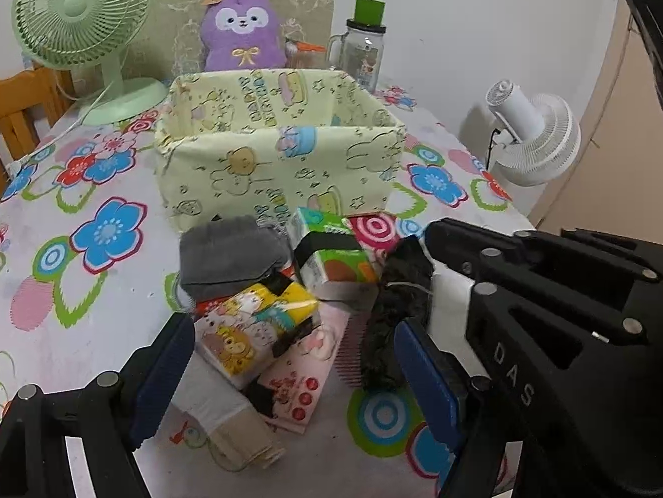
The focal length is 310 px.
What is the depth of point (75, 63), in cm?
30.8
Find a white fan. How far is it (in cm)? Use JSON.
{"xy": [540, 141], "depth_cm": 55.2}
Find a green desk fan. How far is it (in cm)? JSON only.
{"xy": [82, 17], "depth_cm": 25.1}
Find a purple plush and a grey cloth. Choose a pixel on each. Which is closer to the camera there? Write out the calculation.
Purple plush: at (240, 26), depth ≈ 42.4 cm
Grey cloth: at (223, 255), depth ≈ 21.6 cm
Comparison: 21.6 < 42.4
Closer: grey cloth
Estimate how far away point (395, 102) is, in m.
0.524
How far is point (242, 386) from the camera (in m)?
0.168
